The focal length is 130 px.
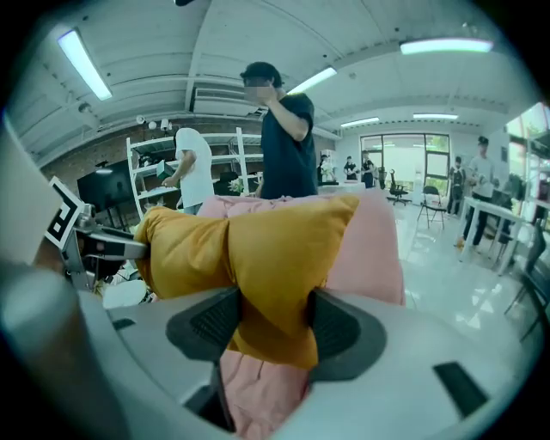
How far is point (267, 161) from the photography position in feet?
2.25

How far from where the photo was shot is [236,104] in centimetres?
198.3

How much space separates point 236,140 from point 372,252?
3001 mm

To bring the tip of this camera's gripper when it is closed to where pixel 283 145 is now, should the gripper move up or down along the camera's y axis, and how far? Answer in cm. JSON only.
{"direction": "up", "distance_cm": 44.4}

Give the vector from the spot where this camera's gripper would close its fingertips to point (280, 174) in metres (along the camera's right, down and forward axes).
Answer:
(0.038, -0.301, 0.552)

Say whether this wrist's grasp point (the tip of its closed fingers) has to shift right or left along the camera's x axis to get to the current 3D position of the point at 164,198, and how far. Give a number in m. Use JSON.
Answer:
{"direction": "left", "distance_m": 1.967}

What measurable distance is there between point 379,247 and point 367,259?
0.04 metres

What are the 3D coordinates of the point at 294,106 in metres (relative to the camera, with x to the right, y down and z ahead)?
(0.098, -0.571, 0.516)

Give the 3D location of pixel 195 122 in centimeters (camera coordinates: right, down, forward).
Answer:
(-165.5, -207.1, 208.1)

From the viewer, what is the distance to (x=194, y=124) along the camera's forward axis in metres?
2.08

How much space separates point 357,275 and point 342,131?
604.8 centimetres

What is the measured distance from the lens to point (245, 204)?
1.467ft

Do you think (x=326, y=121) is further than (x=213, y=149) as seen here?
Yes

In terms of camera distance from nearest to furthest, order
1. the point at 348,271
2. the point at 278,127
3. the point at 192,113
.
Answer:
the point at 348,271 → the point at 278,127 → the point at 192,113

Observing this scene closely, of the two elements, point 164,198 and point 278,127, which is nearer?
point 278,127

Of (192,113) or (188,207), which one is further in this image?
(192,113)

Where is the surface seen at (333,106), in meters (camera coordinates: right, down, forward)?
(1.652, -3.193, 2.744)

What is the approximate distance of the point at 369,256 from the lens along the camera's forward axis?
235 mm

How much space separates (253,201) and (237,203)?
6.9 centimetres

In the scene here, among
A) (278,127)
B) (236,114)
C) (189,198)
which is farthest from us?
(236,114)

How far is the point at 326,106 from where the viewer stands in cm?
277.3

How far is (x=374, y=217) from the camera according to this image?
26.2 centimetres

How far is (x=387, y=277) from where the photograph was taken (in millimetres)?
190

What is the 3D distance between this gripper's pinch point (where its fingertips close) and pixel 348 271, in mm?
243

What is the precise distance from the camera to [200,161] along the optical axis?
2.901 ft

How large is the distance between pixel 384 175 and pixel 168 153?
6272mm

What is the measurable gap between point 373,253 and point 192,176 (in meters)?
1.11
